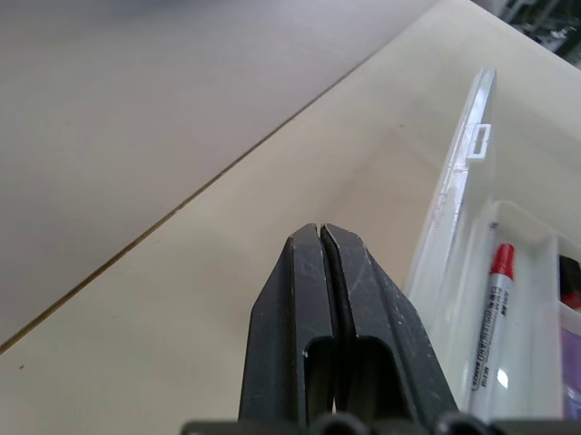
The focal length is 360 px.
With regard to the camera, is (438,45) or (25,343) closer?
(25,343)

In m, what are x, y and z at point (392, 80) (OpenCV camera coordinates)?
(0.095, -0.127, 0.329)

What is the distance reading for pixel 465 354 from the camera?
0.164 metres

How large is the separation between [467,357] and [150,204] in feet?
0.547

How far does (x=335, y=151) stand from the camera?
0.243 m

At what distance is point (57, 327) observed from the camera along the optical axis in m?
0.134

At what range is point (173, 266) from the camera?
16.1 centimetres

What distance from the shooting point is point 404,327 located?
6.4 cm

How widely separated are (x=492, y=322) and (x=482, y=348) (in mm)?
18

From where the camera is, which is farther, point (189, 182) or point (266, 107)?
point (266, 107)

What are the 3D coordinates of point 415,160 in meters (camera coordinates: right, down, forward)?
(0.092, -0.042, 0.262)

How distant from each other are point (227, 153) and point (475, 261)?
0.157 m

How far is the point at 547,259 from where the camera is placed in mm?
216

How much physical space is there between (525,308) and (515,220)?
6.2cm

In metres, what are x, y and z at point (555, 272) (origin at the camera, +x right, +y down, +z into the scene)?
(0.155, 0.032, 0.207)

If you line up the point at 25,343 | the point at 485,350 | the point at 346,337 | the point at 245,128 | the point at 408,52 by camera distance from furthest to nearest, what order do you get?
1. the point at 408,52
2. the point at 245,128
3. the point at 485,350
4. the point at 25,343
5. the point at 346,337

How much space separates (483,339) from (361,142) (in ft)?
0.484

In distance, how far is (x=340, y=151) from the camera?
244 millimetres

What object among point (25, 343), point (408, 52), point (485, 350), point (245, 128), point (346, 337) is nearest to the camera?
point (346, 337)

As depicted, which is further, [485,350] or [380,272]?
[485,350]

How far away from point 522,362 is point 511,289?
0.130ft

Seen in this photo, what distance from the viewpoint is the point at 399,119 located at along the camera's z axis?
0.958ft

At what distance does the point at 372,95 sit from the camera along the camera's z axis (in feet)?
0.987
